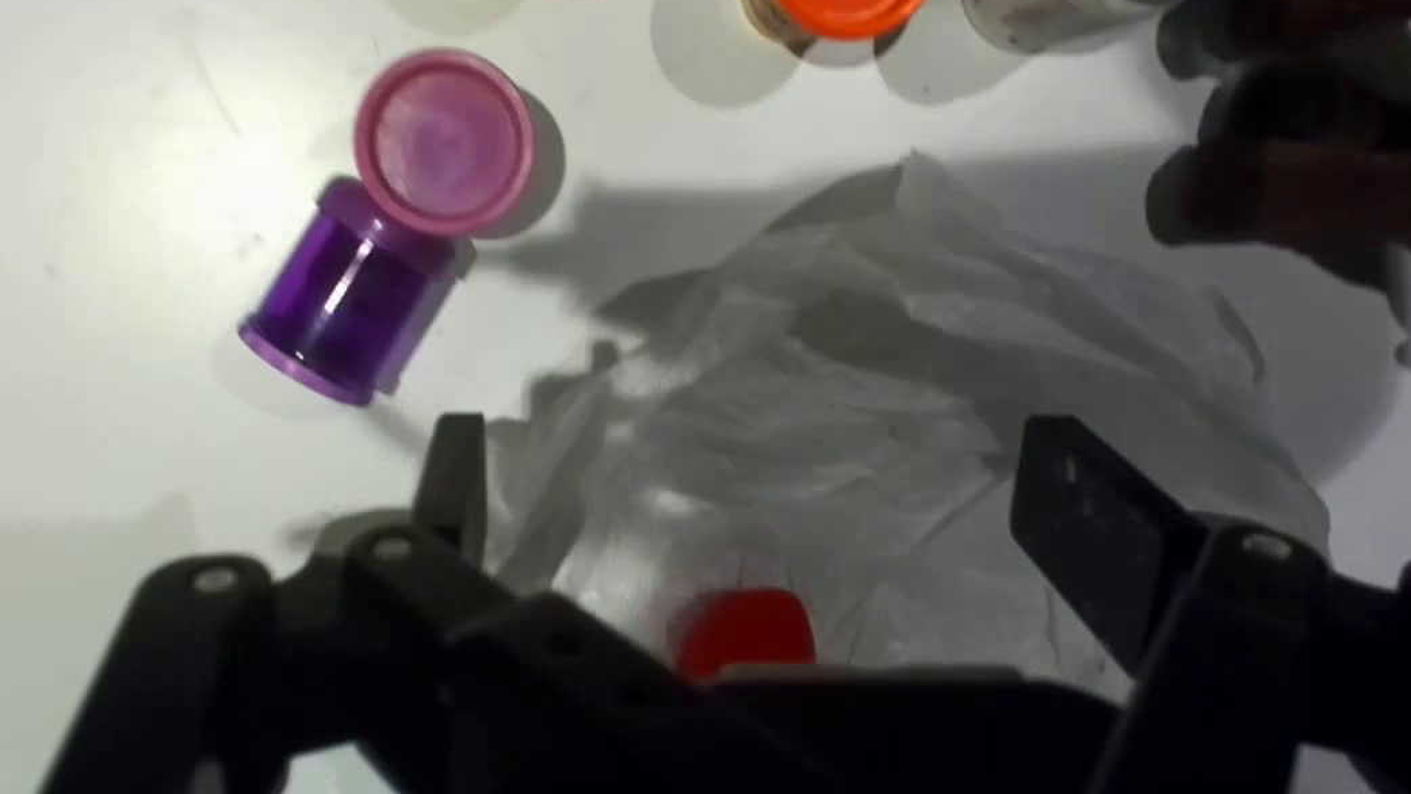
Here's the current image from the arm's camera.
<question>need width of the pink lid
Use cm.</question>
<answer>Roughly 4.9cm.</answer>
<question>distance from the pink lid located at (446,125) to the purple bottle located at (337,321), in cm?</question>
<answer>Close to 6.7cm.</answer>
<question>For this image, determine the depth of the purple bottle located at (337,321). Use cm.</question>
<answer>Roughly 29.4cm.</answer>
